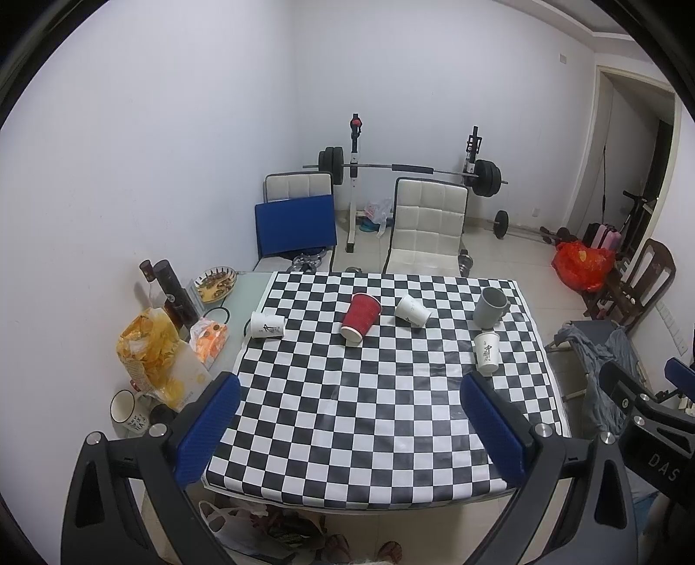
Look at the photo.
Compute the depth of the black-and-white checkered table at x=369, y=412 in camera coordinates. (Unit: mm)
=> 558 millimetres
Determine the distance from the grey mug at x=489, y=306 to the white paper cup at x=412, y=310. (Unit: mm)
=> 222 millimetres
dist the surface at x=179, y=148 to the black-and-white checkered table at x=369, y=412? (Unit: mm)
=> 950 millimetres
Checking: how far is the grey mug at x=489, y=306 from my camera right now? (Unit: mm)
=> 665 millimetres
Estimate the true distance between the surface at x=346, y=109 and the red paper cup at x=360, y=320. (Unit: mm)
=> 1991 millimetres
is the red paper cup at x=360, y=320 more distant from the lens than the surface at x=545, y=121
(Y/N)
=> N
How far does the camera sit from the white paper cup at x=412, y=310? (Unit: mm)
=> 713 millimetres
